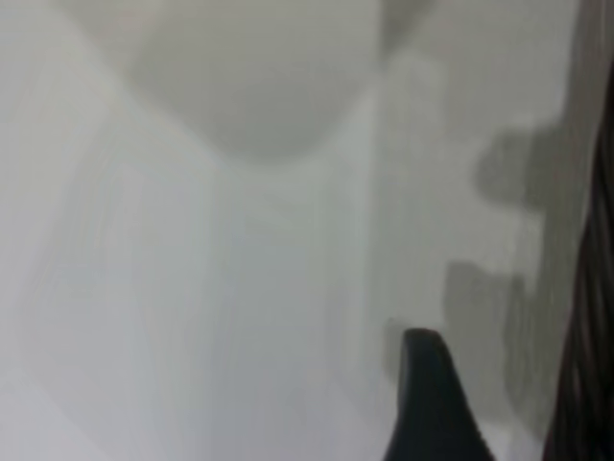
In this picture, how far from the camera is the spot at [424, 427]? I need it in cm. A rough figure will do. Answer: 9 cm.
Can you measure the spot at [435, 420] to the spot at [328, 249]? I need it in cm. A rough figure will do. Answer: That's roughly 14 cm.
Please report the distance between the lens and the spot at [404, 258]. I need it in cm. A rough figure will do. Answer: The spot at [404, 258] sits about 22 cm away.
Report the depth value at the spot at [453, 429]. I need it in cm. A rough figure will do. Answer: 9 cm or so.
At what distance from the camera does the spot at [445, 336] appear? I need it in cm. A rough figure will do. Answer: Estimated at 22 cm.
